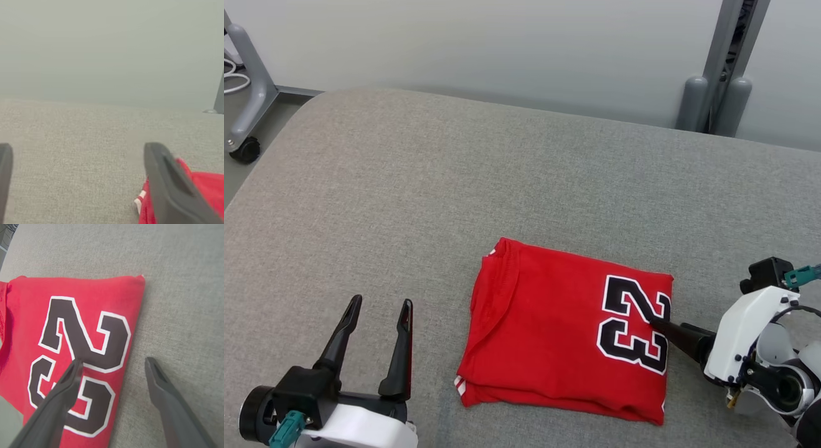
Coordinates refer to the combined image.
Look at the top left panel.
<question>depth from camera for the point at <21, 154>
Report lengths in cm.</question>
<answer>I'd estimate 33.9cm.</answer>
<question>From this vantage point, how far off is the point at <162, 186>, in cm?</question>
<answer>8.6cm or so.</answer>
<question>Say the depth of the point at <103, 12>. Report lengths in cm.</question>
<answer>Close to 71.6cm.</answer>
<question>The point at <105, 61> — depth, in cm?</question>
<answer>75.3cm from the camera.</answer>
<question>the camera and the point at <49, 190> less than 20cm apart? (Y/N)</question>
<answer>N</answer>
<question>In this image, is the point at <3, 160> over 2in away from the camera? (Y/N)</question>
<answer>Y</answer>
